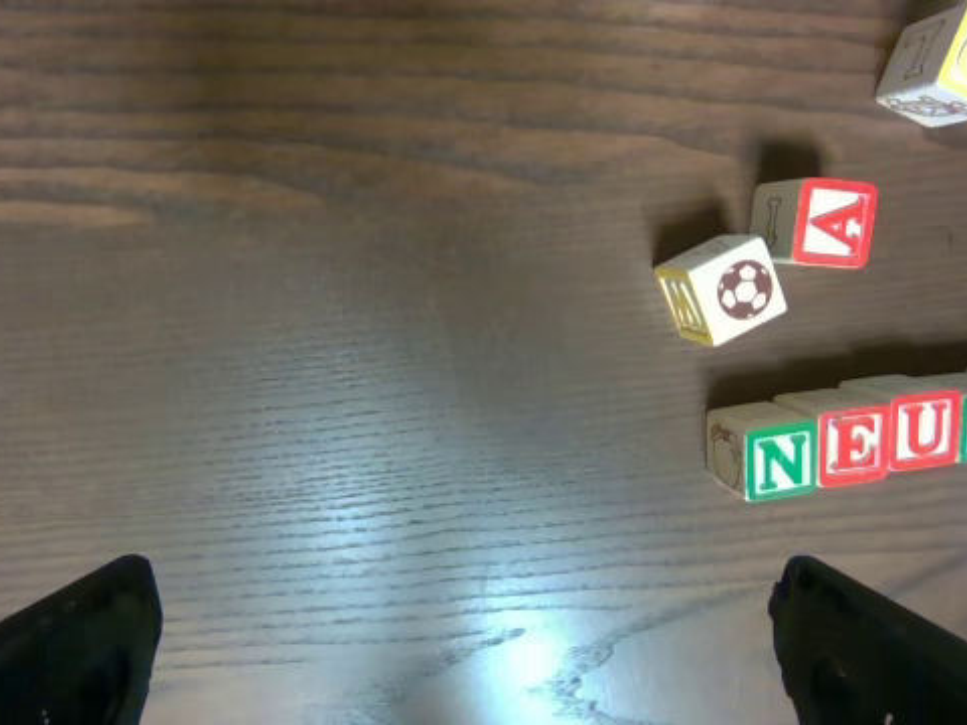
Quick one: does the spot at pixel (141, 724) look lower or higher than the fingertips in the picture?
lower
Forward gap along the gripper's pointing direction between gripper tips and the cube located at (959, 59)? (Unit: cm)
18.1
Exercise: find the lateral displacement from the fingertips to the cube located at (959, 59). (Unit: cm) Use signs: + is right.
17.6
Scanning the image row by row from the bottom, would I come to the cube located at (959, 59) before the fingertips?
no
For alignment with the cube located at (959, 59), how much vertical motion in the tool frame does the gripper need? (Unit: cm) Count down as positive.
-6.8
